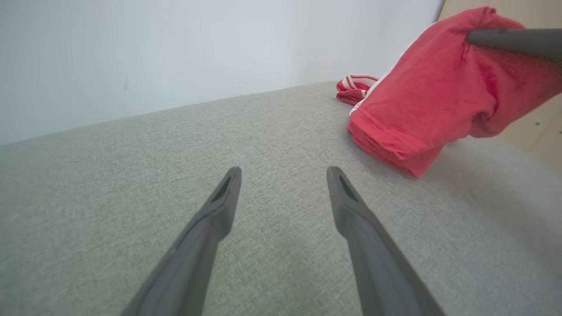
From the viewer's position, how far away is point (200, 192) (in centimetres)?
16.0

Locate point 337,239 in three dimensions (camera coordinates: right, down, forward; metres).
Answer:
(0.038, 0.049, 0.145)

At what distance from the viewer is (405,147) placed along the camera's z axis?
19.4 cm

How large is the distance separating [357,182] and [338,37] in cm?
63.6

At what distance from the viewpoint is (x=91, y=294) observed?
0.327 feet

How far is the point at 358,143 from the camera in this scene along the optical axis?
0.242 meters

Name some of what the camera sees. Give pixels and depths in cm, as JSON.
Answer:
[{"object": "garment", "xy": [439, 101], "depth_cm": 18.9}]

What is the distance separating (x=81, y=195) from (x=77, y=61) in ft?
1.093

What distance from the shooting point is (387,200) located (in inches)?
7.18

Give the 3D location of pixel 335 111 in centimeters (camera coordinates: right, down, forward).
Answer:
(8.1, -8.6, 32.2)

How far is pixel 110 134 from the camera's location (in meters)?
0.218

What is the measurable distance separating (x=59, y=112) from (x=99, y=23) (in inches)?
6.57

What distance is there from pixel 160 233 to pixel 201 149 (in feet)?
0.317

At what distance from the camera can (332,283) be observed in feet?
0.399

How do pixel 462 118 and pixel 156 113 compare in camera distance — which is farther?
pixel 156 113

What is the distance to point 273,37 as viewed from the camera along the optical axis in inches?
20.95

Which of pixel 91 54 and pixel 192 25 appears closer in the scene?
pixel 91 54

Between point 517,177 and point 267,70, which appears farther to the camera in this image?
point 267,70
